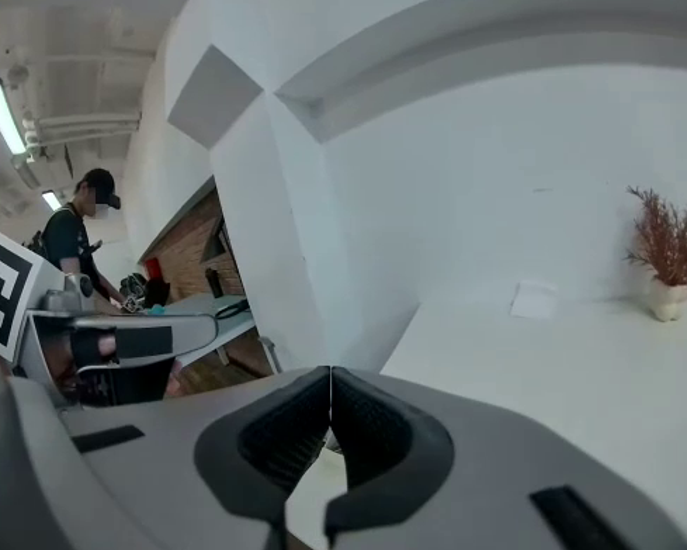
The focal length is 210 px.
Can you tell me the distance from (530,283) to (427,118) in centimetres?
49.1

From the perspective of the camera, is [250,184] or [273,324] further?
[273,324]

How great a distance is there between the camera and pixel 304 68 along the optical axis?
401mm

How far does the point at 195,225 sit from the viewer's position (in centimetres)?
136.0

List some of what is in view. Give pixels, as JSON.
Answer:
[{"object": "person", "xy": [79, 246]}]

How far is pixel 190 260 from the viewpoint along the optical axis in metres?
1.63

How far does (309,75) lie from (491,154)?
51.3cm

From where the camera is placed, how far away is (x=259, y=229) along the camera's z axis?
0.64 m

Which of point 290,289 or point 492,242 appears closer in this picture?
point 492,242

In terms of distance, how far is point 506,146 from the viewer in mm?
374

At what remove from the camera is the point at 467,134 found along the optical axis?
410mm

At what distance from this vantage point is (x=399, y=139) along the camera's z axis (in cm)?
50.0

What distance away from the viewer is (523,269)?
1.449 feet

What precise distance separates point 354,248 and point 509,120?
1.827 ft

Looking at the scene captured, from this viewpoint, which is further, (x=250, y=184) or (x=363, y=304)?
(x=363, y=304)

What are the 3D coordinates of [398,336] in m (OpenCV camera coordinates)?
(0.188, 0.213, 0.709)

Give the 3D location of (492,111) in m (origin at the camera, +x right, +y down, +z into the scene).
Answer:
(0.354, -0.374, 0.358)

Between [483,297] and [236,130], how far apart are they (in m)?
0.91
